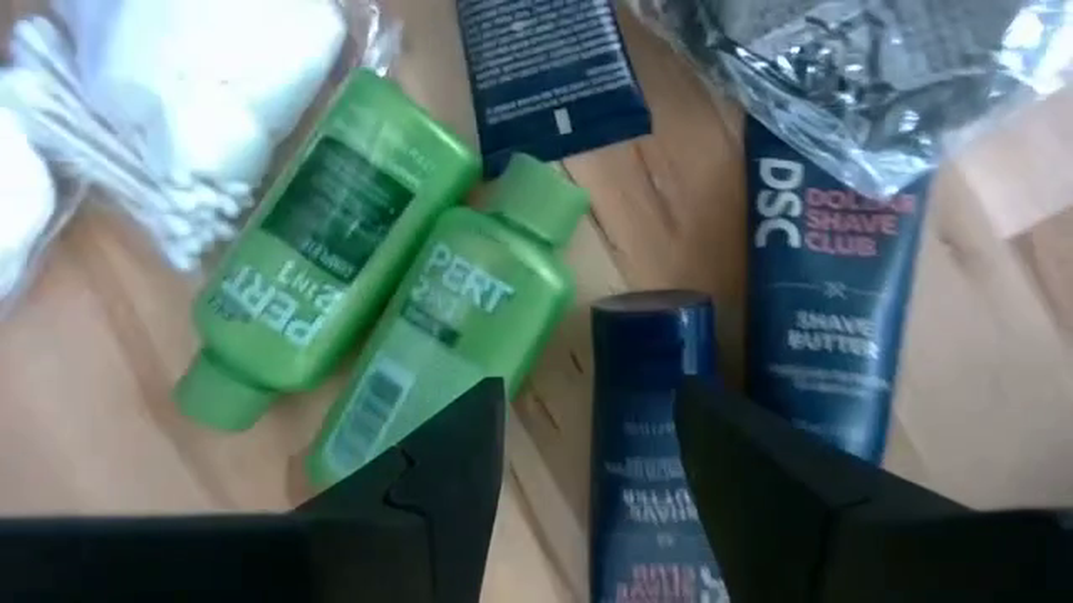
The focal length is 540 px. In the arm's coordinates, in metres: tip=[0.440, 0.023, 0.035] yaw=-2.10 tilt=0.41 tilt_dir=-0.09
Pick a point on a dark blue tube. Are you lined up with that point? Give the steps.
Dark blue tube: at (651, 444)
Spot straight below the gripper: (607, 380)
Error right in the image ≈ 0.010 m
Error up in the image ≈ -0.016 m
Image right, in the arm's axes = (cos(yaw), sin(yaw)) = (cos(-2.10), sin(-2.10)) = (-0.505, -0.863)
Image up, in the arm's axes = (-sin(yaw), cos(yaw)) = (0.863, -0.505)
Move = error right × image right + error up × image up = 0.010 × (-0.505, -0.863) + (-0.016) × (0.863, -0.505) = (-0.019, -0.001) m
Target = tip + move = (0.440, 0.023) + (-0.019, -0.001) = (0.421, 0.022) m
Length of the move = √((-0.019)² + (-0.001)²) = 0.019 m
Lined up (within 0.02 m)? 0.019 < 0.02, so yes
